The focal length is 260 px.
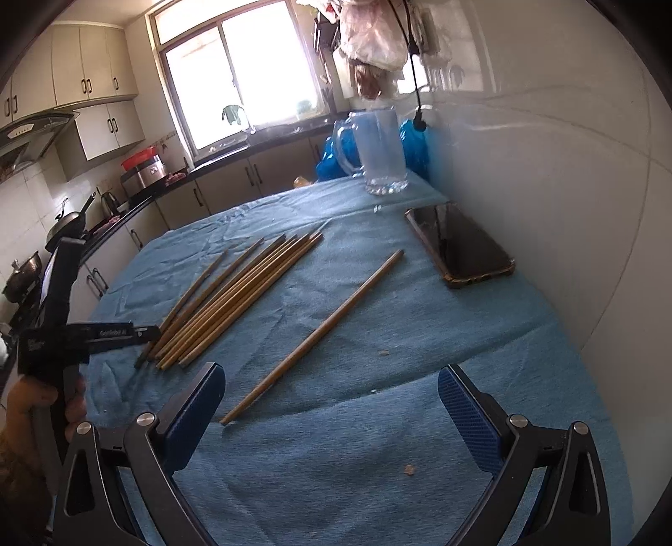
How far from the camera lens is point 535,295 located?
18.1cm

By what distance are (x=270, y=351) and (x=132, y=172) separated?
5.784 feet

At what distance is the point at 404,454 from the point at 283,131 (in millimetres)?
1661

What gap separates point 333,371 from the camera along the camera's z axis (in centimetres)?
18.3

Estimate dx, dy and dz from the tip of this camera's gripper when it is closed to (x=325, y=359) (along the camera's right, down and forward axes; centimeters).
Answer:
(-0.5, 1.7, 6.4)

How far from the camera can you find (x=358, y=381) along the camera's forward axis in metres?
0.172

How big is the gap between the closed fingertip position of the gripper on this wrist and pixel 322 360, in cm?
6.7

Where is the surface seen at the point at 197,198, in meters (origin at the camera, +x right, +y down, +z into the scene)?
(-0.844, -0.576, 1.399)

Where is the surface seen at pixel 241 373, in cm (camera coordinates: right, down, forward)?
(-7.5, 6.9, 19.9)

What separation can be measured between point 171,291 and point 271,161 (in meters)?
1.224

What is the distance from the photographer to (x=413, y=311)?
20.9 centimetres

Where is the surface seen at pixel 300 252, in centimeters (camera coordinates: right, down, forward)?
(-3.8, -4.7, 31.6)

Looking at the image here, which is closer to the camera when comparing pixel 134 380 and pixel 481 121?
pixel 134 380

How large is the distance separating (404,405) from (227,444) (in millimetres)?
125

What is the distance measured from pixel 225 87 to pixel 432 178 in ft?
6.167

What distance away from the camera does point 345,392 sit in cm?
16.7

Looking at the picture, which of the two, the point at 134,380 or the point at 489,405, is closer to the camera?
the point at 489,405

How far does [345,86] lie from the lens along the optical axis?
1263mm

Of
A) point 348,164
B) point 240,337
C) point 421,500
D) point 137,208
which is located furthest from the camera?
point 137,208

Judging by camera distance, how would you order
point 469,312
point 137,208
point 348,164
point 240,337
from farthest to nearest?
point 137,208
point 348,164
point 240,337
point 469,312

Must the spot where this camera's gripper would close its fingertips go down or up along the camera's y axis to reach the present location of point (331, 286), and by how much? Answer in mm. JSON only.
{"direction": "up", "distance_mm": 40}

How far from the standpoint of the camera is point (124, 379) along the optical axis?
21.5 centimetres

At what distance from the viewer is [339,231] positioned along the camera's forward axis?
0.346 meters

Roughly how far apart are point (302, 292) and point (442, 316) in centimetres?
13.9

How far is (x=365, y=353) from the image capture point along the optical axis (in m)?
0.189

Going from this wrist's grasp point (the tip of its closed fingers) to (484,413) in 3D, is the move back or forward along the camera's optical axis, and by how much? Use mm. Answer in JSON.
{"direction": "back", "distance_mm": 62}

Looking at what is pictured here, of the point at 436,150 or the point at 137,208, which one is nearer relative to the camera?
the point at 436,150
